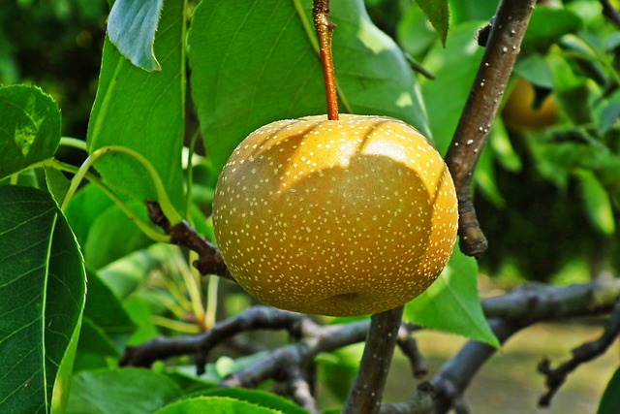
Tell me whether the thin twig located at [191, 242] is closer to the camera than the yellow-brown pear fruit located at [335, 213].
No

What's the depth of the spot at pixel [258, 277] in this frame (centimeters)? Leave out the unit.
41.3

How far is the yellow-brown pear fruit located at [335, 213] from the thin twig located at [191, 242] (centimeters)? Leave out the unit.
12.0

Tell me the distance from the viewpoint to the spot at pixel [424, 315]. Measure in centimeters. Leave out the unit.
51.2

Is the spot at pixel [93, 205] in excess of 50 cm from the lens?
Yes

